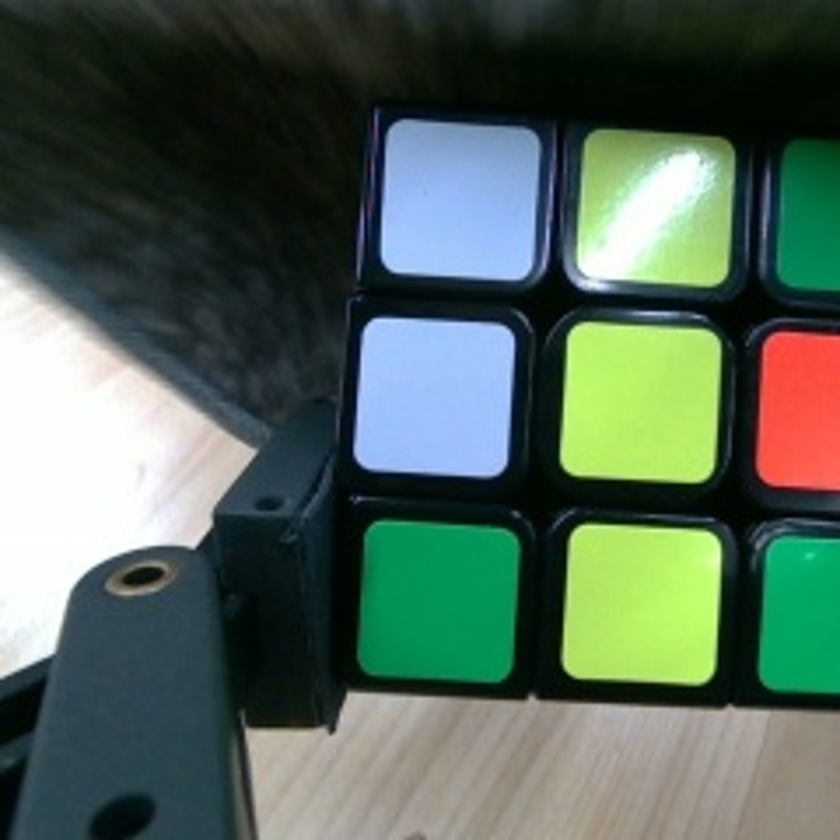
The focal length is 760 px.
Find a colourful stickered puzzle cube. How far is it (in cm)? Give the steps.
Location: (645, 306)
Edges: (623, 698), (649, 131)
Size in the image = sqrt((649 - 623)^2 + (698 - 131)^2) = 568 px
Actual size ≈ 6.1 cm
Depth = focal length * actual size / size in the image = 760 * 6.1 / 568 = 8.2 cm
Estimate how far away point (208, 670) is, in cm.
5.9
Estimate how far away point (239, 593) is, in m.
0.074
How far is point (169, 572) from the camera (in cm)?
7.3
